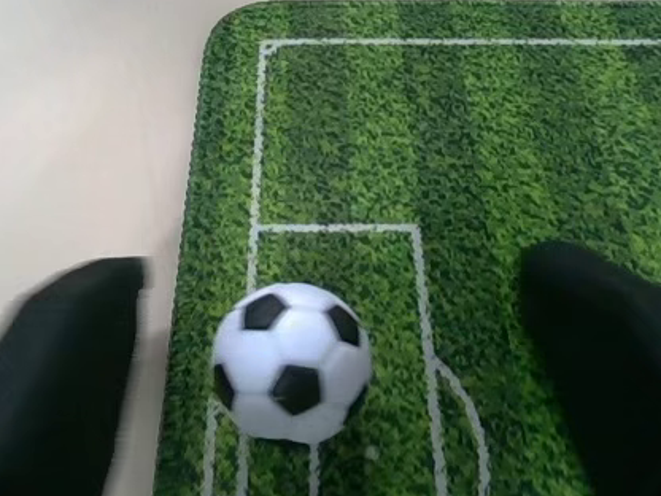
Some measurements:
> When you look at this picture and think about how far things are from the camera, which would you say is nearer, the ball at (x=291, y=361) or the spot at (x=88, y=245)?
the ball at (x=291, y=361)
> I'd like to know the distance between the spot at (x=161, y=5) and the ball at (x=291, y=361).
10.8 cm
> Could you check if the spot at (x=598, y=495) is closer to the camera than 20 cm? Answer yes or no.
yes
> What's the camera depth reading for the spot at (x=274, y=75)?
13.2 cm
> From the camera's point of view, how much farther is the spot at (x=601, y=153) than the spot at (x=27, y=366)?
6.1 cm
